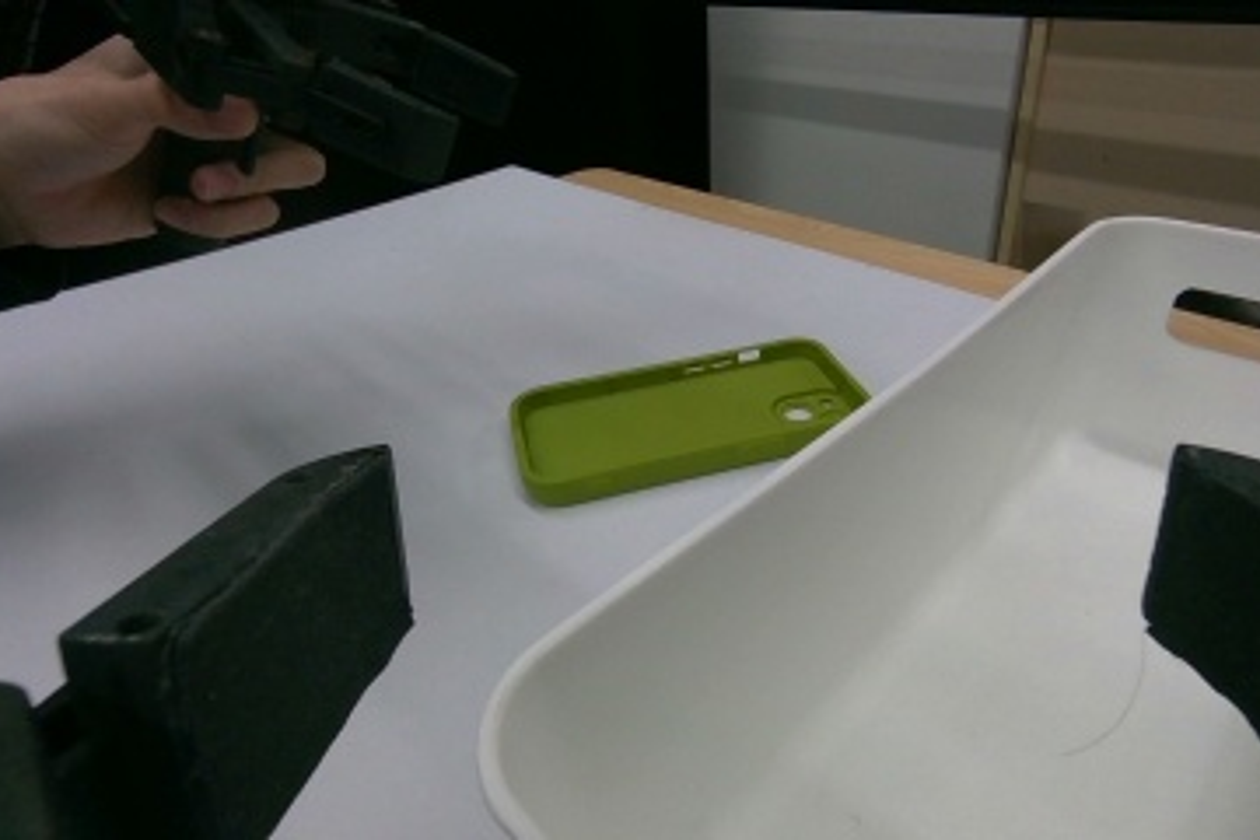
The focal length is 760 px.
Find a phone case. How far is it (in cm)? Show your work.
Location: (617, 432)
Endpoints: (519, 452), (856, 385)
Apparent size = √((856 - 519)² + (452 - 385)²) = 344 px
Physical size ≈ 15.2 cm
Depth = focal length × physical size / apparent size = 760 × 15.2 / 344 = 33.6 cm
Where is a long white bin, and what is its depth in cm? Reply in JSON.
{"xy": [873, 670], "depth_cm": 22.2}
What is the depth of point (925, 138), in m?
1.503
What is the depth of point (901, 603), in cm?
23.1
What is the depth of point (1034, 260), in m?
1.593
